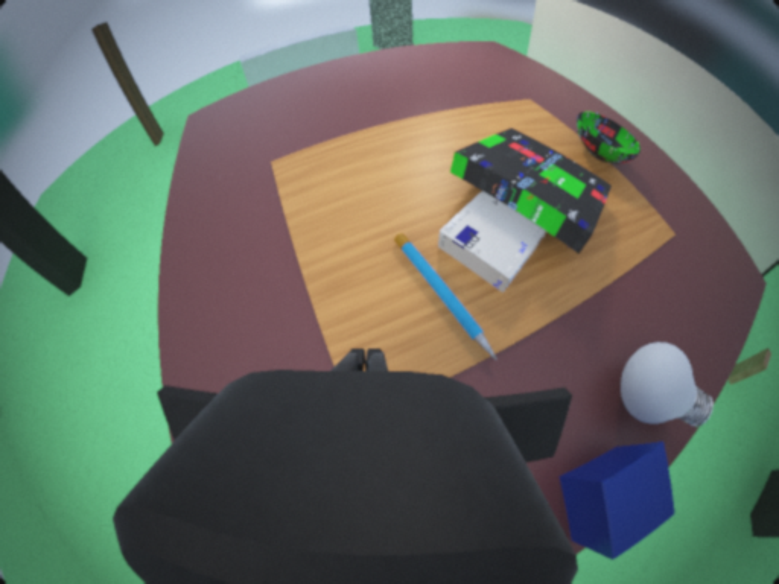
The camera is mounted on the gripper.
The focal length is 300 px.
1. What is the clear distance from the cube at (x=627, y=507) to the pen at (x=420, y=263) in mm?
89
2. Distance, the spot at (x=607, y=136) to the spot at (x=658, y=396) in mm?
332
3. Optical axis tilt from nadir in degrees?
28
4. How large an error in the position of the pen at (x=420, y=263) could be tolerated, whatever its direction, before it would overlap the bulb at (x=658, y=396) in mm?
91
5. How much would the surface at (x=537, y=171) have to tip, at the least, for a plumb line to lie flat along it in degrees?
79
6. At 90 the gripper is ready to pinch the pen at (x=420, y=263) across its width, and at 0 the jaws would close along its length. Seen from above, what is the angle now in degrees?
59
